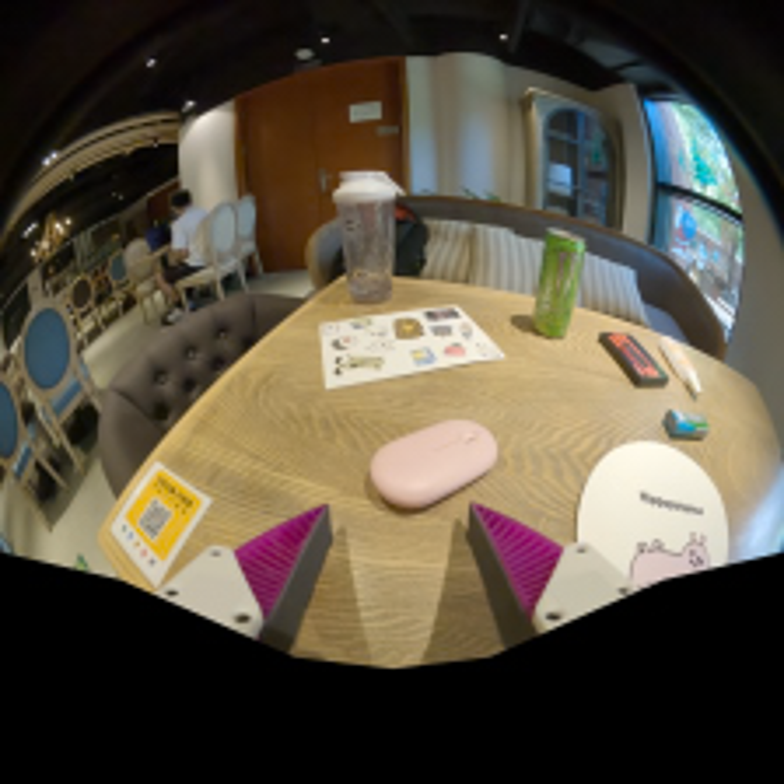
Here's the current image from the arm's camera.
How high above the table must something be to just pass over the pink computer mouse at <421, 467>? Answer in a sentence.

It reaches 0.019 m.

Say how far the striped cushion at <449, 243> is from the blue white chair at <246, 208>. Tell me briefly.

Roughly 2.235 m in a straight line.

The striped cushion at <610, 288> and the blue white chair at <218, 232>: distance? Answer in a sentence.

I'd say 2.578 m.

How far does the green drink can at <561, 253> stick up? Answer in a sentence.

Its top is 0.142 m up.

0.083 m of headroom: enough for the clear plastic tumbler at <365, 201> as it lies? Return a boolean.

False

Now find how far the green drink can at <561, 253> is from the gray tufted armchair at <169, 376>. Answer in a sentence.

I'd say 0.744 m.

